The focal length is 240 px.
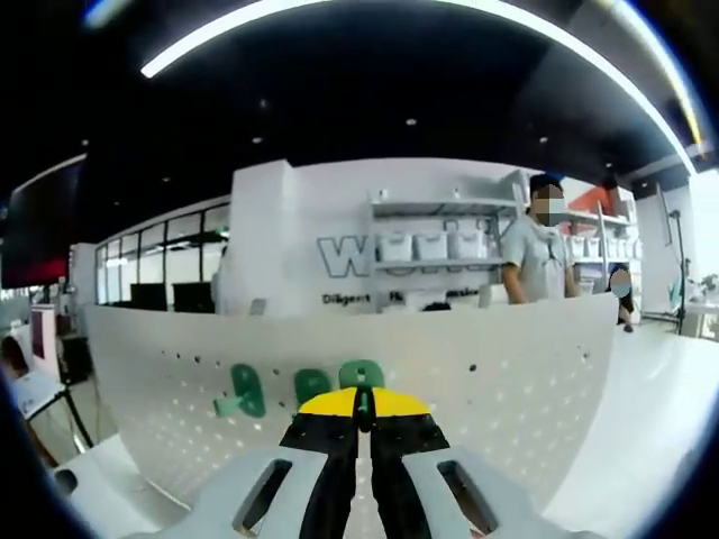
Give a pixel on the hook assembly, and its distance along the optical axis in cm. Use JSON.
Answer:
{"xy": [362, 378], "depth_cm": 12.1}

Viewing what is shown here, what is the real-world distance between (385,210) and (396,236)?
402 mm

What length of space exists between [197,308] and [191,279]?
80.7cm

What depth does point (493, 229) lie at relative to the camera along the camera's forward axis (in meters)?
2.46

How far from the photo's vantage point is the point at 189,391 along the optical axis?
0.499 ft

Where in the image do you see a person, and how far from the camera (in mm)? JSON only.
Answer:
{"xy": [536, 264], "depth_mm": 1098}

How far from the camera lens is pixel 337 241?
266.5 cm

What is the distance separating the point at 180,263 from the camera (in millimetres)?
3287

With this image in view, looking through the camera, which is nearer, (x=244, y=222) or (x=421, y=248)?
(x=421, y=248)

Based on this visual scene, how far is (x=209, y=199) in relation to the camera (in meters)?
3.12

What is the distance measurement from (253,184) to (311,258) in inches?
46.44

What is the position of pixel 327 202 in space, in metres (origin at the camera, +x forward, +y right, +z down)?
(2.670, -0.426, -0.886)

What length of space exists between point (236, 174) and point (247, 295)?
154.6 centimetres

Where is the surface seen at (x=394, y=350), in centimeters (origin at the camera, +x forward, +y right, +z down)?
(13.8, 1.9, 4.4)

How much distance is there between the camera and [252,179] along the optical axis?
2492 mm

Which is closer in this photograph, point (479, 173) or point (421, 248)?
point (421, 248)

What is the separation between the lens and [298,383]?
0.14 meters

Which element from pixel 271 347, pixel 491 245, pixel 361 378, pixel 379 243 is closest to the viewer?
pixel 361 378

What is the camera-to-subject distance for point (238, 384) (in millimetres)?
146
